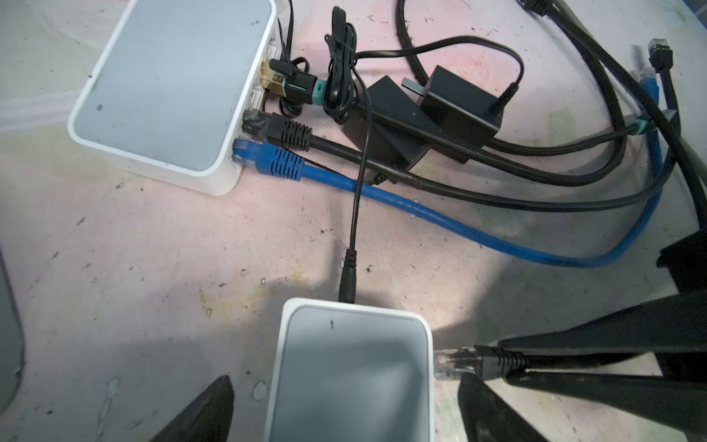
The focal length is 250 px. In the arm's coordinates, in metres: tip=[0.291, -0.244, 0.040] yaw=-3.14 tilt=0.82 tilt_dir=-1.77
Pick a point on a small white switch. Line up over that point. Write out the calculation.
Small white switch: at (352, 375)
Going straight down, the gripper lands at: (337, 381)
Offset right in the image ≈ 0.007 m
Offset up in the image ≈ 0.002 m
Image right, in the arm's axes = (cos(yaw), sin(yaw)) = (cos(-3.14), sin(-3.14)) = (-1.000, -0.002)
Image up, in the arm's axes = (-sin(yaw), cos(yaw)) = (0.002, -1.000)
Move = offset right * image right + offset up * image up = 0.007 * (-1.000, -0.002) + 0.002 * (0.002, -1.000) = (-0.007, -0.002) m
Goal = tip + move = (0.291, -0.244) + (-0.007, -0.002) = (0.284, -0.246) m
Distance to move = sqrt((-0.007)^2 + (-0.002)^2) = 0.007 m
Already lined up (within 0.02 m)? 0.007 < 0.02, so yes
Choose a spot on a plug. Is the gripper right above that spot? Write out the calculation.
Plug: at (456, 361)
Going straight down, the gripper lands at: (337, 381)
Offset right in the image ≈ 0.058 m
Offset up in the image ≈ 0.005 m
Image right, in the arm's axes = (cos(yaw), sin(yaw)) = (cos(-3.14), sin(-3.14)) = (-1.000, -0.002)
Image up, in the arm's axes = (-sin(yaw), cos(yaw)) = (0.002, -1.000)
Move = offset right * image right + offset up * image up = 0.058 * (-1.000, -0.002) + 0.005 * (0.002, -1.000) = (-0.058, -0.005) m
Goal = tip + move = (0.291, -0.244) + (-0.058, -0.005) = (0.233, -0.249) m
Distance to move = sqrt((-0.058)^2 + (-0.005)^2) = 0.058 m
Lined up (within 0.02 m)? 0.058 >= 0.02, so no
